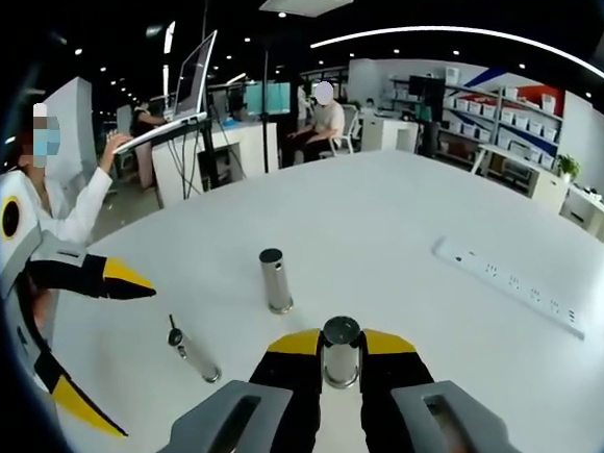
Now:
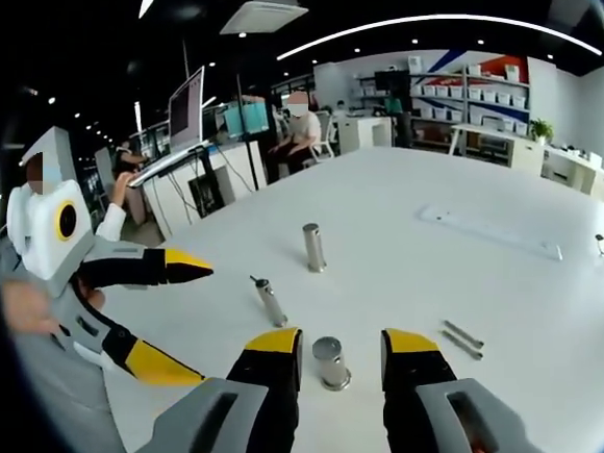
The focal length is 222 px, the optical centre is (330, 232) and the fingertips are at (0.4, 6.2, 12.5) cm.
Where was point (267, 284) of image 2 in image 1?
[180, 342]
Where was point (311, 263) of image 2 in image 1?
[273, 303]
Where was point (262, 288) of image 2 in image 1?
[177, 346]
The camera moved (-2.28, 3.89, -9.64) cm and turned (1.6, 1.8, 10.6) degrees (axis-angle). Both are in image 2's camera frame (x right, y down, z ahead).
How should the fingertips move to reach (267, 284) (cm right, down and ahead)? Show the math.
Match in image 1: (180, 342)
Lens distortion: too large to triangulate
Depth by eye ≈ 19.1 cm
Right of the camera ≈ -5.8 cm
Down from the camera ≈ 4.7 cm
Offset = (right, down, depth) - fingertips = (-5.8, 4.7, 19.1) - (0.4, 6.2, 12.5) = (-6.2, -1.5, 6.6) cm
Between the fingers? no
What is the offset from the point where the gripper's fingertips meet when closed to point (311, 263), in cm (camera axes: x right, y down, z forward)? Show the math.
Match in image 1: (273, 303)
Lens distortion: small
Corrected for the turn = (273, 303) rotated by (-1.6, -1.8, -10.6) degrees = (280, 321)
Shift in y = 321 - 263 = 58 px
Pixels from centre = 321 - 232 = 89 px
Depth = (focal length × move down - pixels from centre × move ahead) / shift = (222 × 3.89 - 89 × (-9.64)) / 58 = (863.58 - (-857.96)) / 58 = 1721.54 / 58 = 29.7 cm
Right of the camera = (x - centre x) × depth / focal length = (311 - 330) × 29.7 / 222 = -2.5 cm
Down from the camera = (y - centre y) × depth / focal length = (263 - 232) × 29.7 / 222 = 4.1 cm
Offset = (right, down, depth) - fingertips = (-2.5, 4.1, 29.7) - (0.4, 6.2, 12.5) = (-2.9, -2.1, 17.2) cm
Between the fingers? no
